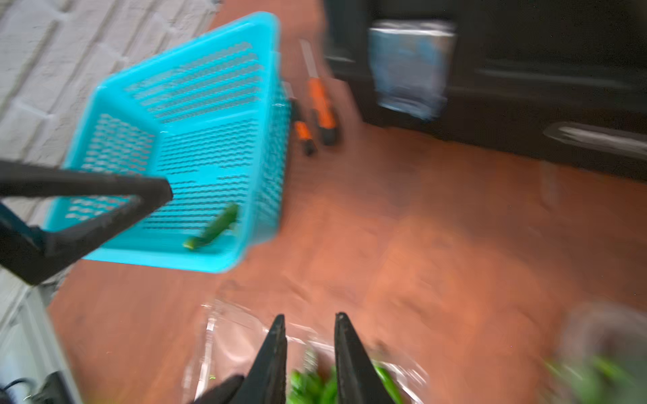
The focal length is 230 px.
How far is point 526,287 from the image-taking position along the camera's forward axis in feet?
0.62

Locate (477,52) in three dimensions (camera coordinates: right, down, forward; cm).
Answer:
(9.6, -8.1, 13.4)

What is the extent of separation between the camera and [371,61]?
0.553 feet

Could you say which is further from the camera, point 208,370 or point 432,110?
point 208,370

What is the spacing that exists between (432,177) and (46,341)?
68.2 centimetres

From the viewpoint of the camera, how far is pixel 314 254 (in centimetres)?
26.5

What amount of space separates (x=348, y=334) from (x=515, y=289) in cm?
19.3

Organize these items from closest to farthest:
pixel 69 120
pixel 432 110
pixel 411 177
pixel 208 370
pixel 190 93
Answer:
1. pixel 432 110
2. pixel 411 177
3. pixel 208 370
4. pixel 190 93
5. pixel 69 120

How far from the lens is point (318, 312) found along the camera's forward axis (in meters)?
0.24

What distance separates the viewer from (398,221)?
24.0 centimetres

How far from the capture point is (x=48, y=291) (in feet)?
1.49

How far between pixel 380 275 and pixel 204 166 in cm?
30.8

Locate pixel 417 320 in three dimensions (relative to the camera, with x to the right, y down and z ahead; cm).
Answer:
(9.5, 10.4, 21.1)

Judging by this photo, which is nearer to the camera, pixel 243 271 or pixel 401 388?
pixel 401 388

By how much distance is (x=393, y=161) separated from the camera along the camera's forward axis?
25.8 centimetres

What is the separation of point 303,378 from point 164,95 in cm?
42.3

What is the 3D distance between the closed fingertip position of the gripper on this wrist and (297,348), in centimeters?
17.9

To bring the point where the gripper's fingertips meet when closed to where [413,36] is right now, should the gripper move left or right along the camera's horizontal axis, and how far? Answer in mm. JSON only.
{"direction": "right", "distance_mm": 59}

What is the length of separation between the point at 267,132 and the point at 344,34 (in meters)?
0.10

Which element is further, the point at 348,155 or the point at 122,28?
the point at 122,28

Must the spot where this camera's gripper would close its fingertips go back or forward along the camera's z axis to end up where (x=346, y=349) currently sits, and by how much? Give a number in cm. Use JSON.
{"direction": "back", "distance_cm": 2.2}

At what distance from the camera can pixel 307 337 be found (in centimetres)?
24.3

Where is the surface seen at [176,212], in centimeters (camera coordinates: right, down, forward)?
(-22.4, 1.9, 36.5)

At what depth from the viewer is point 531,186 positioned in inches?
8.05

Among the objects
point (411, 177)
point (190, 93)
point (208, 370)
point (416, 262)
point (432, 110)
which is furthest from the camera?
point (190, 93)

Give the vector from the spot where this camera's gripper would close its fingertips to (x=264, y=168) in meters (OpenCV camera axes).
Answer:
(-0.046, -0.077, 0.106)

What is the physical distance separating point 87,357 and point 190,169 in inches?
12.72
